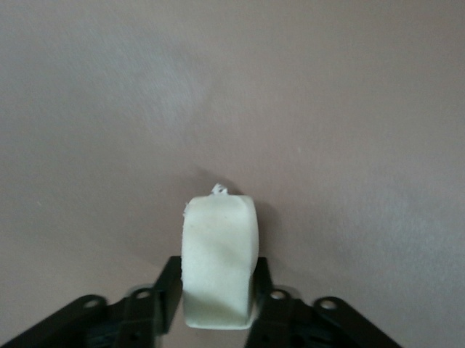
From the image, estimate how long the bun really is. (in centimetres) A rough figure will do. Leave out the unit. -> 7
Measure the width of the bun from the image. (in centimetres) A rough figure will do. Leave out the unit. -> 4
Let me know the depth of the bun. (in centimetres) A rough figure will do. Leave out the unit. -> 13
